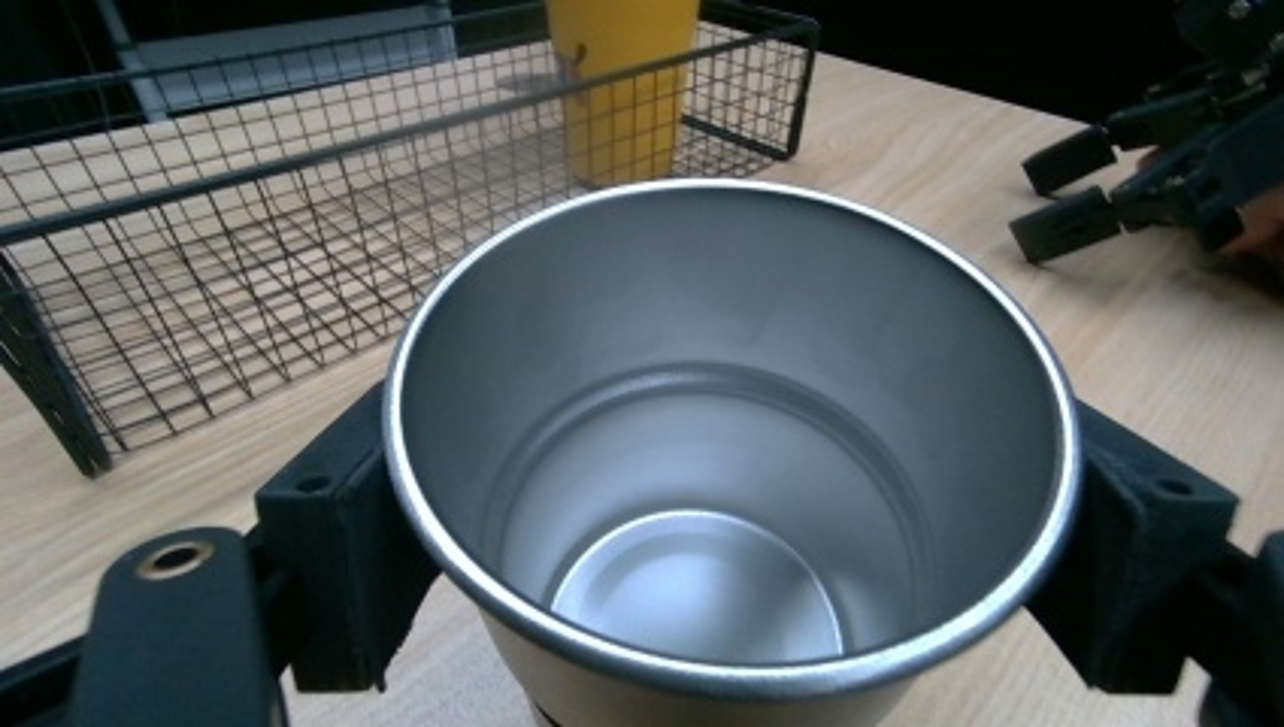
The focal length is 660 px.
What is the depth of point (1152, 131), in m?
0.324
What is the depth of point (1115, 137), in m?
0.344
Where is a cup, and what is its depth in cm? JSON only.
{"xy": [728, 455], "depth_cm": 12.0}
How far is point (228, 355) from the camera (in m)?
0.250
